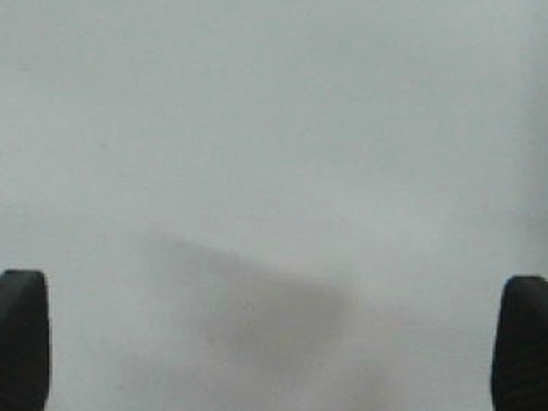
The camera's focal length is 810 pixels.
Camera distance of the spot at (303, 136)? 19.2 centimeters
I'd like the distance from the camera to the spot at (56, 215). 20.0 centimeters
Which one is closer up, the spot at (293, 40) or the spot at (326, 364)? the spot at (293, 40)
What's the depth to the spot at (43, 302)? 11.6 centimeters
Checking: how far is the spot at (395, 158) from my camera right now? 19.4 centimeters
